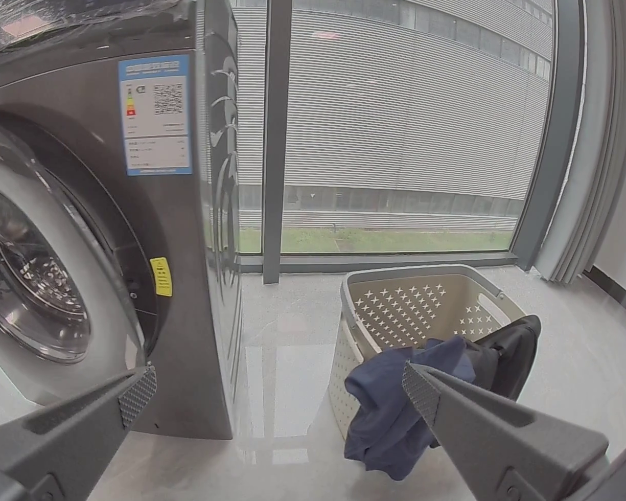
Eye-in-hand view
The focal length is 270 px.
Measured in 3D, the distance from the spot at (x=263, y=144) to the spot at (x=46, y=223) is 0.753 meters.
The z-distance from the camera to the spot at (x=362, y=208) is 1.165 meters.
Of the spot at (x=46, y=223) and the spot at (x=93, y=376), the one sitting further away is the spot at (x=93, y=376).
Of the pair the spot at (x=470, y=166) and the spot at (x=263, y=144), the one farther out is the spot at (x=470, y=166).
